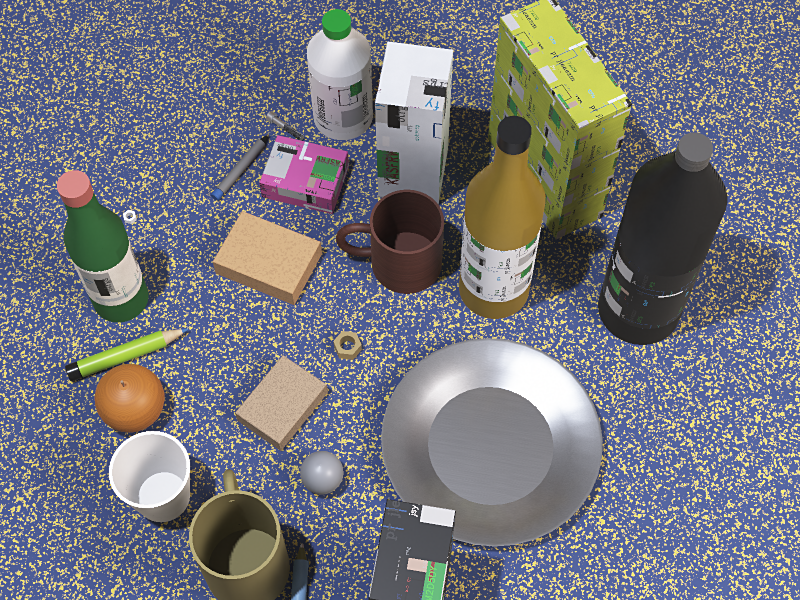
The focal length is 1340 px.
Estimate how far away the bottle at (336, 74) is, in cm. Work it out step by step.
True size ≈ 6.7 cm
Edge pixels: (309, 75), (371, 73)
Size in pixels = √((371 − 309)² + (75 − 73)²) = 62 px
Depth = focal length × true size ÷ size in pixels = 1340 × 6.7 ÷ 62 = 144.8 cm
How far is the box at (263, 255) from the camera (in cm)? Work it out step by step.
True size ≈ 9.9 cm
Edge pixels: (225, 240), (310, 274)
Size in pixels = √((310 − 225)² + (274 − 240)²) = 92 px
Depth = focal length × true size ÷ size in pixels = 1340 × 9.9 ÷ 92 = 144.2 cm
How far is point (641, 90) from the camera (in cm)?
156.0
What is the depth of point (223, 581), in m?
1.20
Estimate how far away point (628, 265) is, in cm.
129.2
